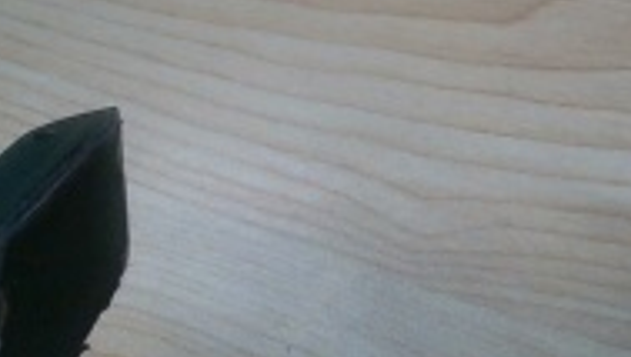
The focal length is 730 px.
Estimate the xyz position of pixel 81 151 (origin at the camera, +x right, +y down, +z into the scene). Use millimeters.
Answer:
(-27, -3, 86)

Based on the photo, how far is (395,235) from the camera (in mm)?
140

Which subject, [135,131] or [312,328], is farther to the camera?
[135,131]

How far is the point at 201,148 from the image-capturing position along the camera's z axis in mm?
163

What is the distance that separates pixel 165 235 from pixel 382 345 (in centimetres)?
5.1

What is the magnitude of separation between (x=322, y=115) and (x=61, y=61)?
0.08 m

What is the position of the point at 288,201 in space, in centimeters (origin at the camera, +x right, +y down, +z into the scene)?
(-0.5, 0.5, 14.9)

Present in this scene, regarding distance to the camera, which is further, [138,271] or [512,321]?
[138,271]

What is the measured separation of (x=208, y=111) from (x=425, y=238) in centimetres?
6.2

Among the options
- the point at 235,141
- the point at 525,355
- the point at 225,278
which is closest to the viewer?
the point at 525,355

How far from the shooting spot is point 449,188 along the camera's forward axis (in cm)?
14.4

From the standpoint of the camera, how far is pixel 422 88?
0.16m

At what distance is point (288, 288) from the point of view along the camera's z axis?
137mm

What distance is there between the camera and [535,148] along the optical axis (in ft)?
0.48

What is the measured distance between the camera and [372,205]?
0.476 ft

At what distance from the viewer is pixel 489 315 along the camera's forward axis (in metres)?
0.13

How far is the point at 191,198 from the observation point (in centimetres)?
15.4

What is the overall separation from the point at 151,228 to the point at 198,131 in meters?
0.03

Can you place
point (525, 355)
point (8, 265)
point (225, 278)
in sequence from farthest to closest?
point (225, 278), point (525, 355), point (8, 265)

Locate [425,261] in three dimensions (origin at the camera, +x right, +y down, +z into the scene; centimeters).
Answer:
(2.0, 1.5, 13.5)

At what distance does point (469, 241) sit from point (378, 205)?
0.064 ft

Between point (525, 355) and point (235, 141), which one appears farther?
point (235, 141)

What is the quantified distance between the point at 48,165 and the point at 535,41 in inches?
4.71
